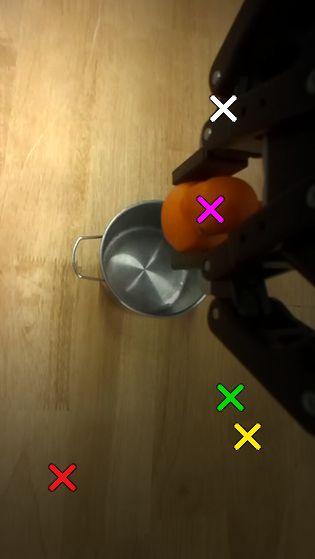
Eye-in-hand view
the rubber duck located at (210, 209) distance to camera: 13.9 centimeters
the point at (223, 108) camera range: 12.4 centimeters
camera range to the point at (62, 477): 27.7 centimeters
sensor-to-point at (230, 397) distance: 32.5 centimeters
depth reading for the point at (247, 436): 32.5 centimeters
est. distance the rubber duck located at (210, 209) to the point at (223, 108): 3.9 centimeters
